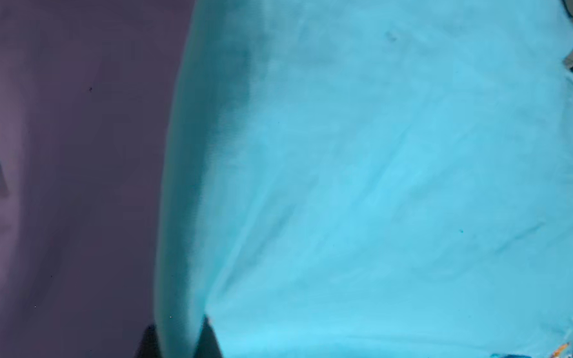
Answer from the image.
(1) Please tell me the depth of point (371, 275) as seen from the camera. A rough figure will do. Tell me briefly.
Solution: Approximately 13 centimeters.
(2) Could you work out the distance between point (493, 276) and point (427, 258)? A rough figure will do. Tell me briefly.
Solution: Straight line: 6 centimeters.
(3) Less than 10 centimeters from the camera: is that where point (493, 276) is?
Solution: no
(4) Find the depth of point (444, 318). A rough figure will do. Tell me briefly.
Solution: 18 centimeters.
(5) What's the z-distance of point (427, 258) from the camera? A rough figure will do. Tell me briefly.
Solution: Somewhere near 15 centimeters.
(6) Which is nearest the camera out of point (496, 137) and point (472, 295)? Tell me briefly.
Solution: Should be point (496, 137).
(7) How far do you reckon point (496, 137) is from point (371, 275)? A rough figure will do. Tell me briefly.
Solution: About 6 centimeters.
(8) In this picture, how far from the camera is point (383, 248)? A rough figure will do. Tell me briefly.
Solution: Estimated at 13 centimeters.
